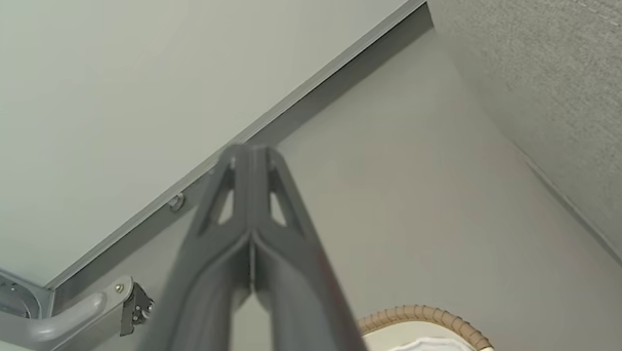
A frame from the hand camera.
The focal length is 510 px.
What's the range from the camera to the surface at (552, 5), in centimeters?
25.9 cm.

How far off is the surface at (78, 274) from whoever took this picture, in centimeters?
99.0 cm.

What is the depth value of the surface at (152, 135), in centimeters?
74.1 cm.

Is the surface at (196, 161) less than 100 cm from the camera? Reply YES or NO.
YES.

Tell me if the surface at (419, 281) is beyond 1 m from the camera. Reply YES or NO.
NO.

